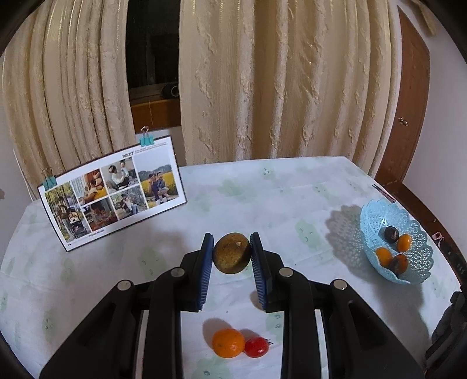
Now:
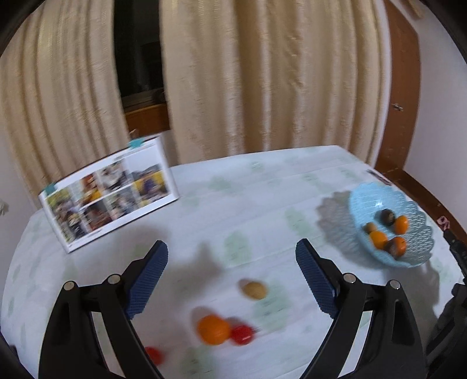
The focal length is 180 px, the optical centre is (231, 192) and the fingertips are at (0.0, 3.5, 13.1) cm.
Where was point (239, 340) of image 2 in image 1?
[253, 353]
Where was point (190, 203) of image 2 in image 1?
[200, 207]
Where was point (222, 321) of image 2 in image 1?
[238, 333]
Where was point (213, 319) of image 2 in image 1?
[230, 331]
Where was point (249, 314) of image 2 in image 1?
[262, 326]
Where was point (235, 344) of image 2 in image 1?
[248, 357]
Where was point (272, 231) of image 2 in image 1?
[284, 243]
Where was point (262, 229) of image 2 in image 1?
[274, 239]
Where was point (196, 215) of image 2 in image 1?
[207, 221]
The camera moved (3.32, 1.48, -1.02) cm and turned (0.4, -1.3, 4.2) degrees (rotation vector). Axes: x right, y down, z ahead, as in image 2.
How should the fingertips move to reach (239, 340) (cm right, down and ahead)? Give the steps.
Same point in image 1: (253, 353)
Lens distortion: too large to triangulate
Estimated depth ≈ 14.5 cm
Right of the camera ≈ 0.9 cm
Down from the camera ≈ 16.1 cm
Offset = (right, down, depth) - fingertips = (0.9, 16.1, 14.5) - (0.0, 3.5, 13.1) = (0.9, 12.6, 1.4) cm
Between the fingers? no
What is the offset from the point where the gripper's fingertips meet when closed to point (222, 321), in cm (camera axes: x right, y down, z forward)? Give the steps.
Same point in image 1: (238, 333)
Lens distortion: too large to triangulate
Estimated depth ≈ 16.1 cm
Right of the camera ≈ -1.0 cm
Down from the camera ≈ 14.2 cm
Offset = (right, down, depth) - fingertips = (-1.0, 14.2, 16.1) - (0.0, 3.5, 13.1) = (-1.0, 10.7, 3.0) cm
Between the fingers? no
